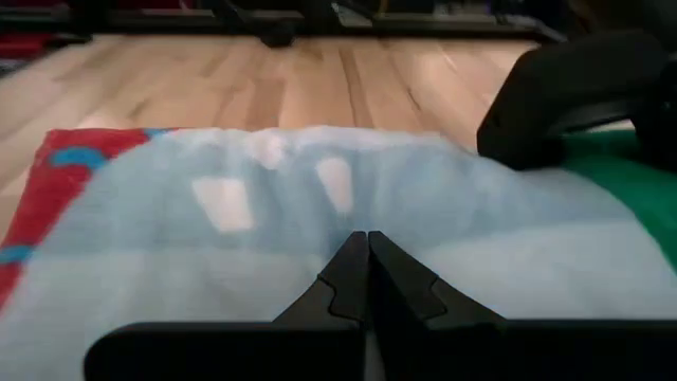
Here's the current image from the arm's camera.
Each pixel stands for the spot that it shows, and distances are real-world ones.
How far from the spot at pixel <72, 91> is the spot at pixel <307, 304>? Roughly is fine. Spell it out. -> forty centimetres
Can you tell how far the spot at pixel <514, 131> is from the camera? Roughly is fine. Spell it out. -> fourteen centimetres
In this image, which is closer: the spot at pixel <72, 91> or the spot at pixel <307, 304>? -> the spot at pixel <307, 304>
So how far is the spot at pixel <514, 131> from the spot at pixel <107, 119>? Roughly is fine. Spell it out. -> thirty-two centimetres
Is the spot at pixel <533, 129> less than 5.3 centimetres out from the lens? -> nope
Along the viewing direction, how far away is the spot at pixel <142, 110>? Roughly is fine. Spell it out. -> thirty-two centimetres
